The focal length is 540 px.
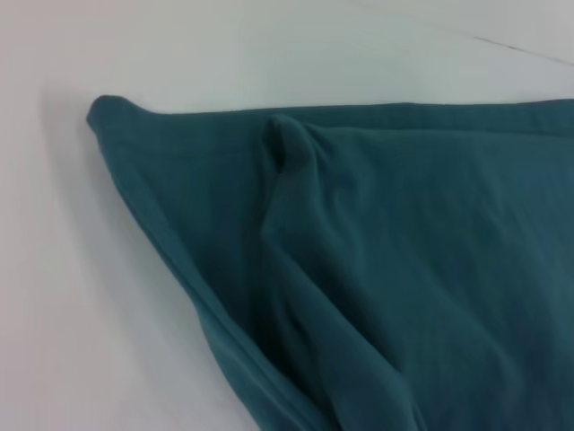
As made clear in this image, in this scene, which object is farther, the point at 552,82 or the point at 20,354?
the point at 552,82

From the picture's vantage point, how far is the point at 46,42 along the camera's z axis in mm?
243

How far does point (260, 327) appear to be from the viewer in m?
0.229

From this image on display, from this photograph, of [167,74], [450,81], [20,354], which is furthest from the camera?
[450,81]

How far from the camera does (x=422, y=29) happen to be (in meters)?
0.357

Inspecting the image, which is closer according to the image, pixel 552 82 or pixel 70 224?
pixel 70 224

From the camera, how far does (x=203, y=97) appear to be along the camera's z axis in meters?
0.266

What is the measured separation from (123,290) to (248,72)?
13.3 cm

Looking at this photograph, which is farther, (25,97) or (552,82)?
(552,82)

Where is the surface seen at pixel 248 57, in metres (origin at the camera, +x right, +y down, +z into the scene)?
(-0.017, -0.085, 0.288)

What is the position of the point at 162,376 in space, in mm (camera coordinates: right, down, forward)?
(-45, 60, 208)

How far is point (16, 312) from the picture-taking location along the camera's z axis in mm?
199

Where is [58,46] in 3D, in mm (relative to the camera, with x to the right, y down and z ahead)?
(-99, -77, 245)

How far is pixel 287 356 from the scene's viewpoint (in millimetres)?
227

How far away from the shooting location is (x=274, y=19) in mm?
304

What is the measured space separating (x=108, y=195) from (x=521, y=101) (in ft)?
0.919

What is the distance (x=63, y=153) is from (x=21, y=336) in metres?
0.076

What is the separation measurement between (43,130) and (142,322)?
0.090 meters

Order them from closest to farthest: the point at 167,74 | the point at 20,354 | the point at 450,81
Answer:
the point at 20,354 < the point at 167,74 < the point at 450,81

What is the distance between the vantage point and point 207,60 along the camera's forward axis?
0.276 m

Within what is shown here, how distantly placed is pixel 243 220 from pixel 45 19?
0.411 feet

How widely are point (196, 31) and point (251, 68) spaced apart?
33mm

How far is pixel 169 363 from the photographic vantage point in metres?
0.211
